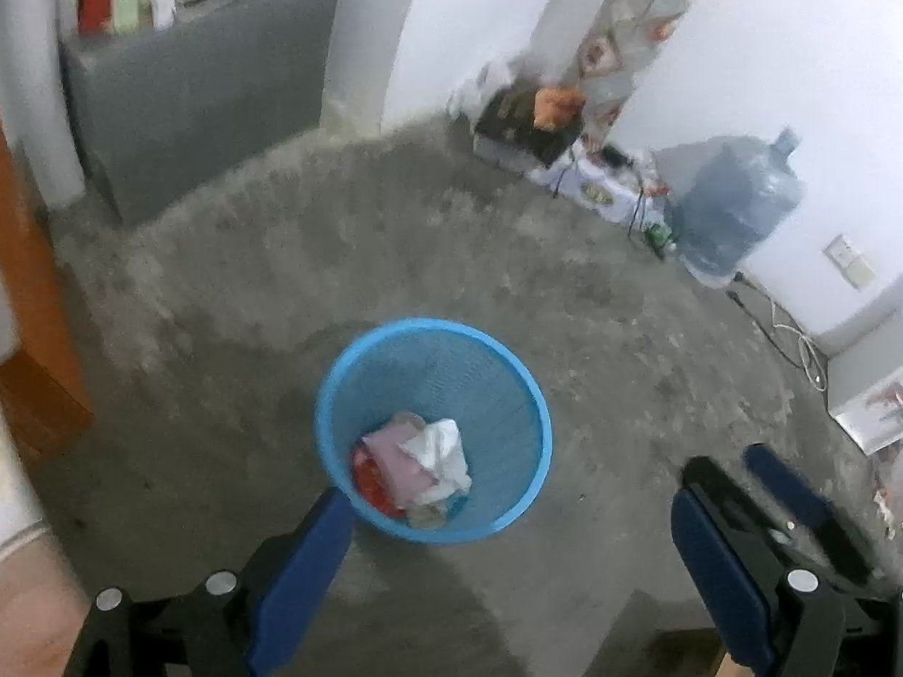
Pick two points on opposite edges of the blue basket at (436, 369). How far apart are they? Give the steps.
True span ≈ 24.9 cm
Edges: (361, 337), (507, 525)
Span in pixels = √((507 - 361)² + (525 - 337)²) = 238 px
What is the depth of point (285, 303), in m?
0.68
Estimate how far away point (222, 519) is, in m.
0.49
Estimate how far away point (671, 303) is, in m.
1.04
